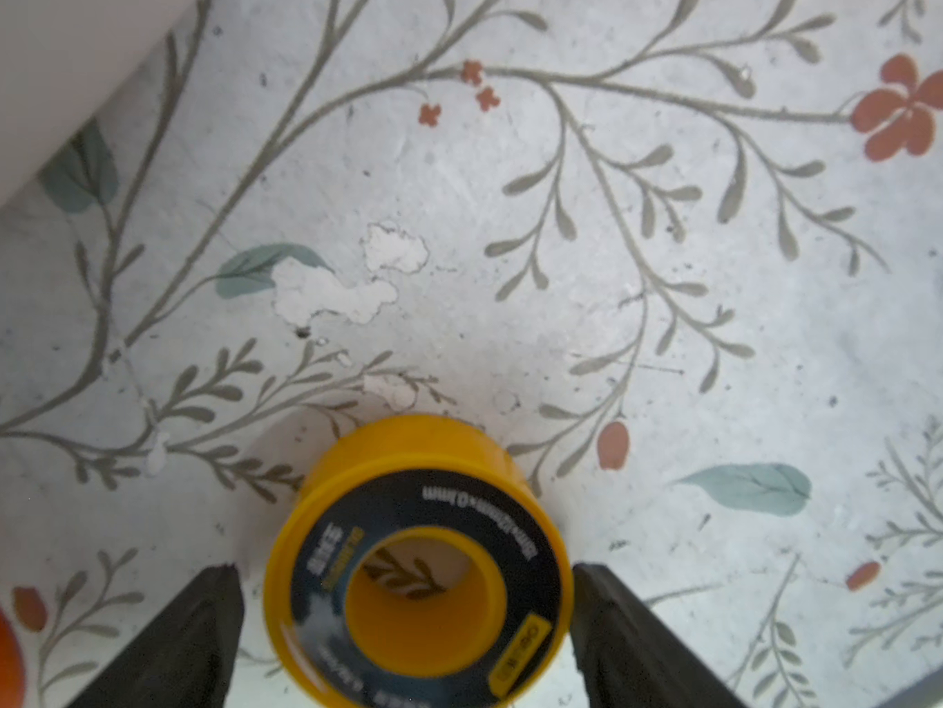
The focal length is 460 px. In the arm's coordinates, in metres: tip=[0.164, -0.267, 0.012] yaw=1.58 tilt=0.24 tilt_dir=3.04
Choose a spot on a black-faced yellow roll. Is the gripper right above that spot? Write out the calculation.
Black-faced yellow roll: at (420, 578)
Where the gripper would land: (416, 568)
Gap right in the image: about 0.001 m
Gap up in the image: about -0.003 m
Image right, in the arm's axes = (cos(yaw), sin(yaw)) = (cos(1.58), sin(1.58)) = (-0.009, 1.000)
Image up, in the arm's axes = (-sin(yaw), cos(yaw)) = (-1.000, -0.009)
Move = gap right * image right + gap up * image up = 0.001 * (-0.009, 1.000) + (-0.003) * (-1.000, -0.009) = (0.003, 0.001) m
Goal = tip + move = (0.164, -0.267) + (0.003, 0.001) = (0.167, -0.266) m
Distance to move = sqrt(0.003^2 + 0.001^2) = 0.003 m
Lined up (within 0.02 m)? 0.003 < 0.02, so yes
